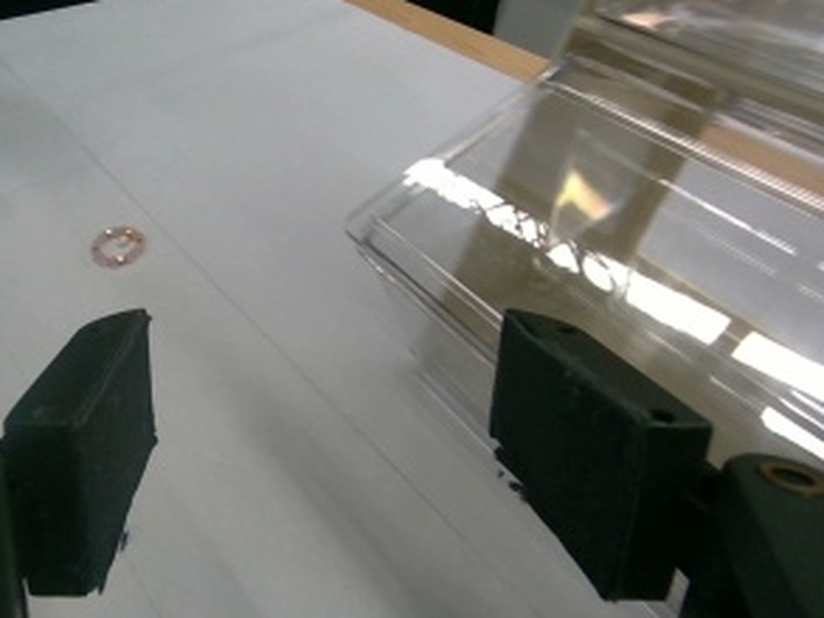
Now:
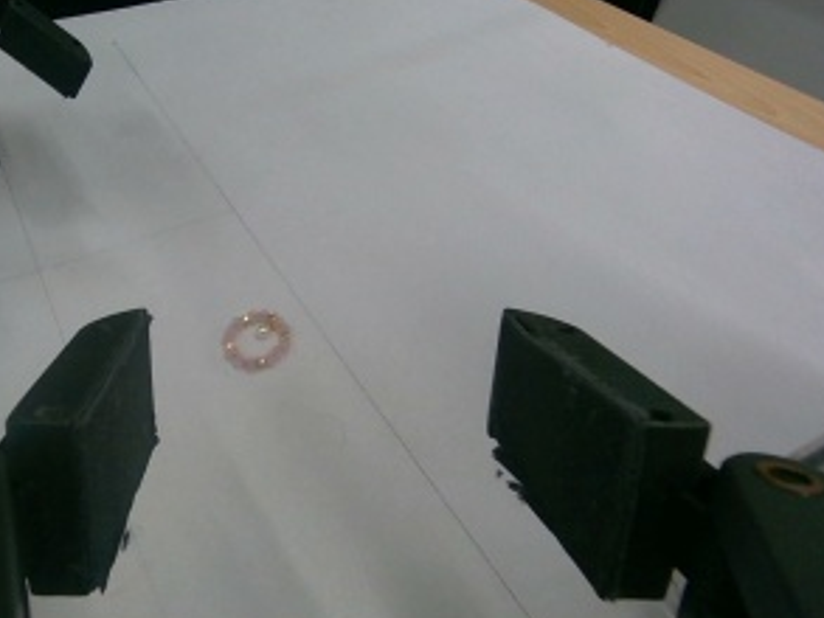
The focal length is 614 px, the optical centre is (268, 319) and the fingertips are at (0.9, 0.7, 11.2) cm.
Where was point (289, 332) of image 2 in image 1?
[144, 238]
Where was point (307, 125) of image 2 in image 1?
[159, 99]
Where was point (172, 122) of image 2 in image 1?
[44, 102]
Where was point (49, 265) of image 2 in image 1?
out of view
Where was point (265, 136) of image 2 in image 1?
[124, 108]
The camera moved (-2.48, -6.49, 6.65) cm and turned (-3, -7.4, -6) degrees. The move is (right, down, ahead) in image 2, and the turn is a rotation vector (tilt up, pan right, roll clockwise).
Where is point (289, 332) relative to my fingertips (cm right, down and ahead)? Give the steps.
In image 1: (144, 238)
Lens distortion: small
Corrected for the turn = (144, 238) rotated by (3, 7.4, 6) degrees = (235, 198)
Disparity in y = 198 - 332 = -134 px
Pixels from centre = 198 - 319 = -121 px
Depth = (focal length * move down - pixels from centre * move ahead) / disparity = (614 * (-6.49) - (-121) * 6.65) / (-134) = (-3984.86 - (-804.65)) / (-134) = -3180.21 / (-134) = 23.7 cm
Right of the camera = (x - centre x) * depth / focal length = (289 - 268) * 23.7 / 614 = 0.8 cm
Down from the camera = (y - centre y) * depth / focal length = (332 - 319) * 23.7 / 614 = 0.5 cm
From the fingertips = (right, down, depth) - fingertips = (0.8, 0.5, 23.7) - (0.9, 0.7, 11.2) = (-0.1, -0.2, 12.5) cm
Between the fingers? no
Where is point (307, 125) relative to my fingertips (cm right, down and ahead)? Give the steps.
In image 1: (159, 99)
Lens distortion: small
Corrected for the turn = (159, 99) rotated by (3, 7.4, 6) degrees = (263, 59)
Disparity in y = 59 - 125 = -66 px
Pixels from centre = 59 - 319 = -260 px
Depth = (focal length * move down - pixels from centre * move ahead) / disparity = (614 * (-6.49) - (-260) * 6.65) / (-66) = (-3984.86 - (-1729)) / (-66) = -2255.86 / (-66) = 34.2 cm
Right of the camera = (x - centre x) * depth / focal length = (307 - 268) * 34.2 / 614 = 2.2 cm
Down from the camera = (y - centre y) * depth / focal length = (125 - 319) * 34.2 / 614 = -10.8 cm
From the fingertips = (right, down, depth) - fingertips = (2.2, -10.8, 34.2) - (0.9, 0.7, 11.2) = (1.3, -11.5, 23.0) cm
Between the fingers? no
